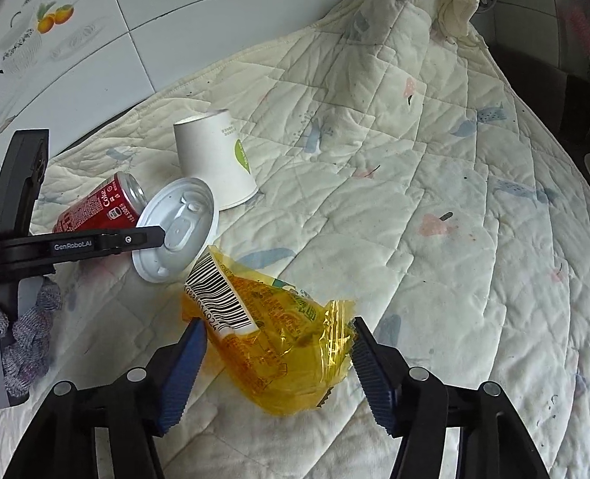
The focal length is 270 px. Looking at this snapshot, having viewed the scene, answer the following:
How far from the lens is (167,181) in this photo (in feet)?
1.028

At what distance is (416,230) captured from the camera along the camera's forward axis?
0.622 ft

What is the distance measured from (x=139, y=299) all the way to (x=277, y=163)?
198 millimetres

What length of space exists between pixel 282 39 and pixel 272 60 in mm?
34

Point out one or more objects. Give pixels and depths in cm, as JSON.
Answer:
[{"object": "quilted blanket", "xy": [430, 200], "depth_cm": 20.8}, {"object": "yellow wrapper", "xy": [276, 341], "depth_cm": 10.1}]

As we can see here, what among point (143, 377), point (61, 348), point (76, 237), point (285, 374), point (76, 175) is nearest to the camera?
point (143, 377)

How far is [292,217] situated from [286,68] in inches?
8.34

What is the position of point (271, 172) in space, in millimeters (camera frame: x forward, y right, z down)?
(280, -25, -71)

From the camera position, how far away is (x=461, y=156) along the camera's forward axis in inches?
9.32

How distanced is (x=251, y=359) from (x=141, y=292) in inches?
6.02

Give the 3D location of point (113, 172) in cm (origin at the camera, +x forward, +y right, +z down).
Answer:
(31.5, -25.5, -10.0)

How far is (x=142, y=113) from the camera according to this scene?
10.88 inches

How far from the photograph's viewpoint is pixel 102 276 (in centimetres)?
22.6

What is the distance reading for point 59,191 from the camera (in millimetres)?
294

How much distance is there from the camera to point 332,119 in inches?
10.99

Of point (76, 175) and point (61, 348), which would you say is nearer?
point (61, 348)

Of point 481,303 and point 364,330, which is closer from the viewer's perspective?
point 364,330

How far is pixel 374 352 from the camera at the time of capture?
0.086 metres
